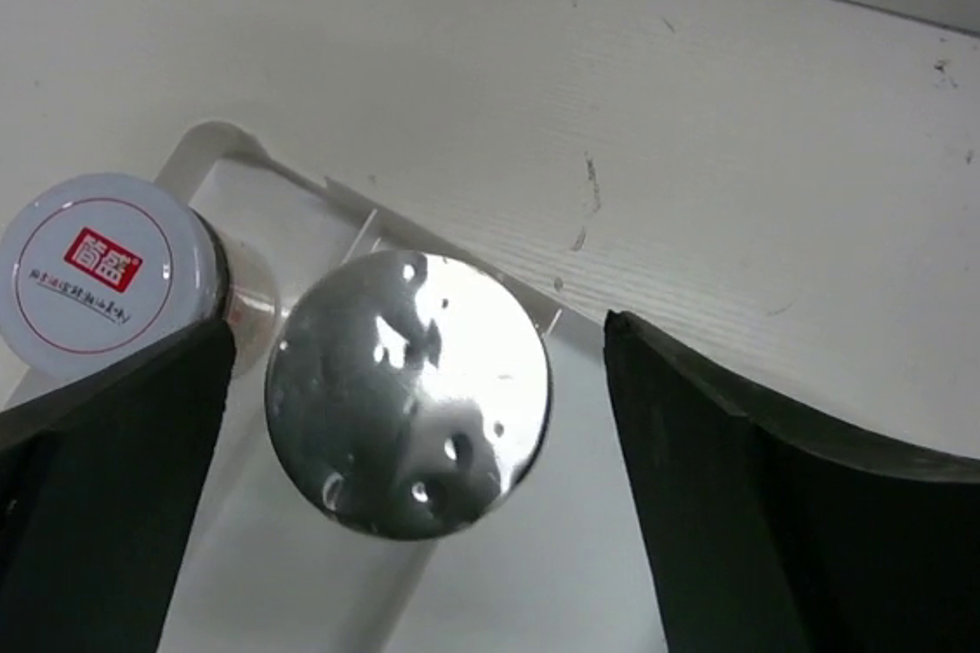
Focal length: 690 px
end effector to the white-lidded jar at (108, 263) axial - 38 mm.
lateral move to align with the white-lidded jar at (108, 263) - 88 mm to the left.
